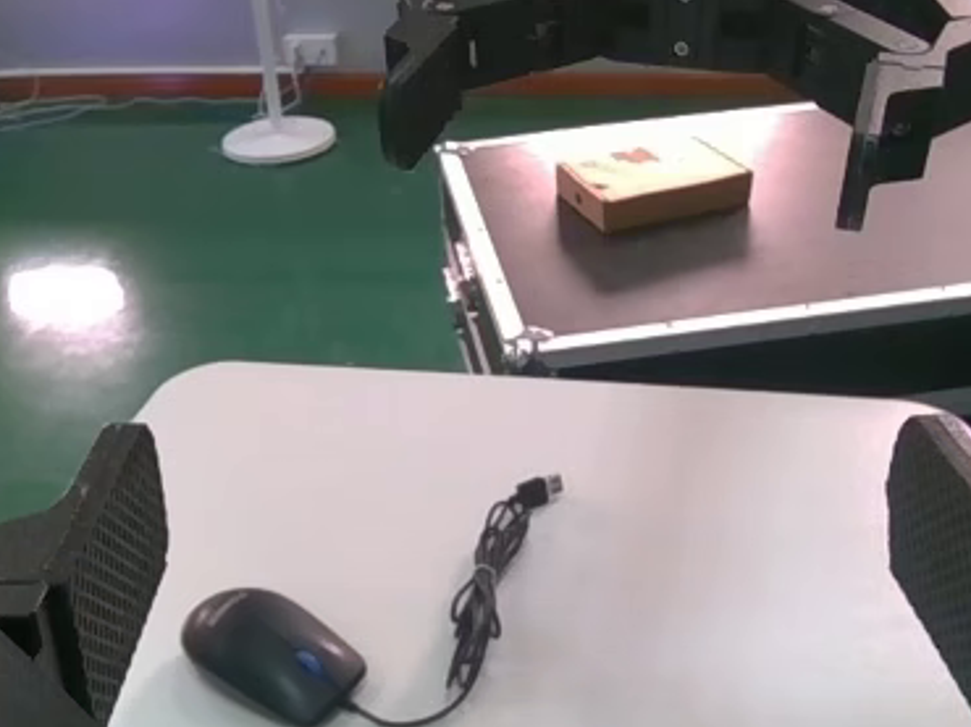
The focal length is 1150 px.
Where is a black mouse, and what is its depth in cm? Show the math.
Position in the image: (258, 644)
Edge pixels: (241, 696), (301, 610)
Size in pixels = sqrt((301 - 241)^2 + (696 - 610)^2) = 105 px
Real size ≈ 5.7 cm
Distance = focal length * real size / size in pixels = 1150 * 5.7 / 105 = 62.4 cm
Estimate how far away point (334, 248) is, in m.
2.872
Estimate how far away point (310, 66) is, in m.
3.611
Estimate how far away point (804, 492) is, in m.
0.765
